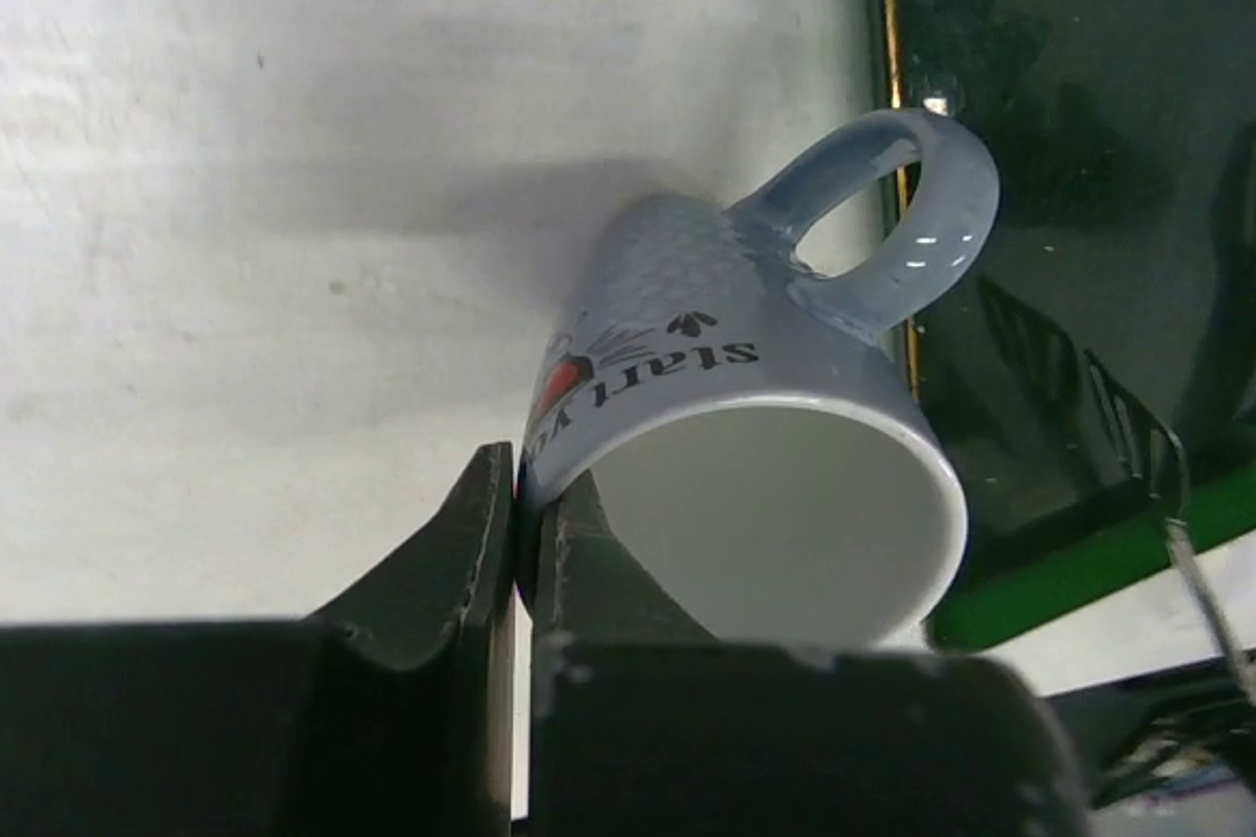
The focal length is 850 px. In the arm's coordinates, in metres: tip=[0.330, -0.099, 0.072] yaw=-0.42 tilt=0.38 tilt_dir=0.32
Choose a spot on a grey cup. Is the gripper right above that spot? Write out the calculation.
Grey cup: pixel (756, 445)
Going straight down, the gripper lands at: (473, 300)
Gap right in the picture ≈ 0.042 m
Gap up in the picture ≈ -0.001 m
Picture right, in the arm's axes = (cos(yaw), sin(yaw)) = (cos(-0.42), sin(-0.42)) = (0.913, -0.408)
Picture up, in the arm's axes = (-sin(yaw), cos(yaw)) = (0.408, 0.913)
Move = gap right × picture right + gap up × picture up = 0.042 × (0.913, -0.408) + (-0.001) × (0.408, 0.913) = (0.038, -0.018) m
Target = tip + move = (0.330, -0.099) + (0.038, -0.018) = (0.368, -0.117) m
Length of the move = √(0.038² + (-0.018)²) = 0.042 m
Lined up (within 0.02 m)? 0.042 ≥ 0.02, so no
